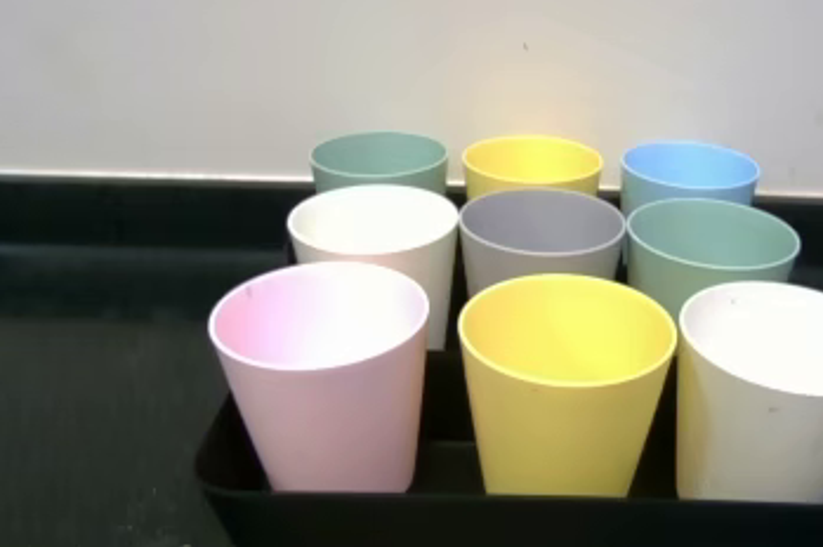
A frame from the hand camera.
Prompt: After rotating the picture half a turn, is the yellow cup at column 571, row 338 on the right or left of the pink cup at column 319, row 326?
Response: left

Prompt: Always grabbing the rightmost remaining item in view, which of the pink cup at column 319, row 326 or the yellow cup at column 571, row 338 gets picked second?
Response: the pink cup

